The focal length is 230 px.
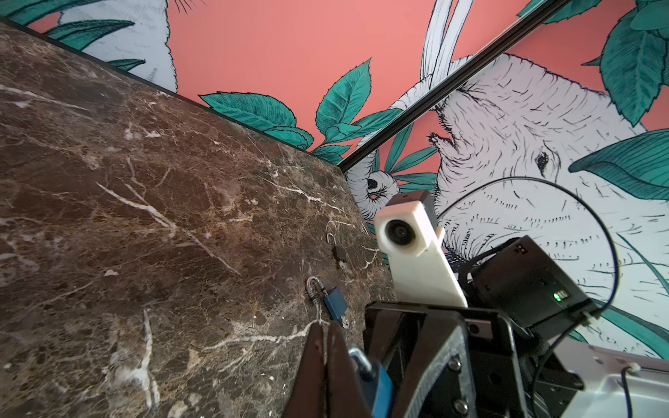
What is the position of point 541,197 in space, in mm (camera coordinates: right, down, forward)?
(549, -9, 601)

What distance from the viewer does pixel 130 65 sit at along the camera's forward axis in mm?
343

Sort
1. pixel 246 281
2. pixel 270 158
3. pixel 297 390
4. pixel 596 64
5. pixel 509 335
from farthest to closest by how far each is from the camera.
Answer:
pixel 596 64, pixel 270 158, pixel 246 281, pixel 509 335, pixel 297 390

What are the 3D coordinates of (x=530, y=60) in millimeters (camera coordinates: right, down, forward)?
(550, -359, 636)

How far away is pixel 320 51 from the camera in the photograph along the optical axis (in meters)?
0.468

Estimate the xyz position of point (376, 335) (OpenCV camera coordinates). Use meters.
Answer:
(0.033, 0.083, 0.156)

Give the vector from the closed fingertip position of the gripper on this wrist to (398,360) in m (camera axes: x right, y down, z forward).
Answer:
(0.046, 0.043, 0.055)

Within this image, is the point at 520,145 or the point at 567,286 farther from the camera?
the point at 520,145

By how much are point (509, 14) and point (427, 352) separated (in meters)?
0.825

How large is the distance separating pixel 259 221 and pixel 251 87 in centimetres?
25.9

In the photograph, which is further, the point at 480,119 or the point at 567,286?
the point at 480,119

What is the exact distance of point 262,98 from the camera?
49.8 cm

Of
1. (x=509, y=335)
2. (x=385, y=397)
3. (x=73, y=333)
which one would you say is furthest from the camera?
(x=73, y=333)

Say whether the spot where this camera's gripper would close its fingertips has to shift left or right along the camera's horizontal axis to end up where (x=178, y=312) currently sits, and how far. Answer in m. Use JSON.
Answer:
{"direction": "left", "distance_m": 0.144}

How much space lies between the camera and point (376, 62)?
0.554 meters

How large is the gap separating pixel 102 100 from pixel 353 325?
479mm

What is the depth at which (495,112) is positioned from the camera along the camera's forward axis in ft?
2.194

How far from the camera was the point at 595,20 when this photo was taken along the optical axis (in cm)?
57.3

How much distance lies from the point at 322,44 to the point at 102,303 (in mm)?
482

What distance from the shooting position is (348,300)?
0.466m

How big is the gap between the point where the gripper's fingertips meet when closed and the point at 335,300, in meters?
0.332

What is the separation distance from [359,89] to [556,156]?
1.713ft

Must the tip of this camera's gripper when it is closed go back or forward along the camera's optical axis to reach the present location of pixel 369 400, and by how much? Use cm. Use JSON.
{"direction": "back", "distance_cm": 3.5}

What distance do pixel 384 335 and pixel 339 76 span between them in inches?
20.68

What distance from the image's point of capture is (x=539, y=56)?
24.66 inches

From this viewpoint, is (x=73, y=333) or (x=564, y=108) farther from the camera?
(x=564, y=108)

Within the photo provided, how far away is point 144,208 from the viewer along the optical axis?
25.1 centimetres
